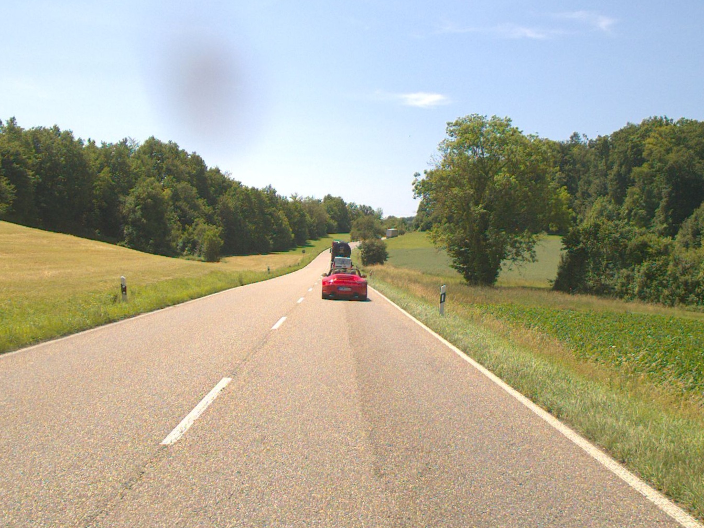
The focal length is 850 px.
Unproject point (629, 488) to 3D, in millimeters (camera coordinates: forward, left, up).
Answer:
(5925, -1947, -1500)

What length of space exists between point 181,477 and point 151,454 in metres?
0.78

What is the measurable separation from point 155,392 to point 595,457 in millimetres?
5126

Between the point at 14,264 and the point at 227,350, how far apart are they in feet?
78.0

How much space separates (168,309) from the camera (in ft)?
81.2

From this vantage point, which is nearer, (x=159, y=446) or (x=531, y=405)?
(x=159, y=446)

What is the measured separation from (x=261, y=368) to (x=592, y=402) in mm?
4966

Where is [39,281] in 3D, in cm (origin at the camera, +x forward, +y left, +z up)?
(2895, 1064, -57)

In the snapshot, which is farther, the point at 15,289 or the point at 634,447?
the point at 15,289

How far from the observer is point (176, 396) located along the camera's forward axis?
9.53 m

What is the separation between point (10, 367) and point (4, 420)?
407 centimetres

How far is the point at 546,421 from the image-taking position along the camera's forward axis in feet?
27.8

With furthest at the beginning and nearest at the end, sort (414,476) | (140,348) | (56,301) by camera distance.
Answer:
1. (56,301)
2. (140,348)
3. (414,476)

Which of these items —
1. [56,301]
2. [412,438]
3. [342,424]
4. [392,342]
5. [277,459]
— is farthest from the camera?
[56,301]

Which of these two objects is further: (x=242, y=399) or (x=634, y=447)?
(x=242, y=399)

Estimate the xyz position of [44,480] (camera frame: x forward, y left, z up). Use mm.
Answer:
(5884, 2129, -1423)

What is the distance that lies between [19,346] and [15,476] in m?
8.37

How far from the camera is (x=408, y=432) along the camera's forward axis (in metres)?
7.74

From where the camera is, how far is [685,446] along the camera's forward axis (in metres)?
6.78

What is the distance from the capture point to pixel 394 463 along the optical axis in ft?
21.2

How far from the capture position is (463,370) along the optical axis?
1233 cm

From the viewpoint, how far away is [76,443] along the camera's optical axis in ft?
23.0

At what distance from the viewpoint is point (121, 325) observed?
18941 millimetres
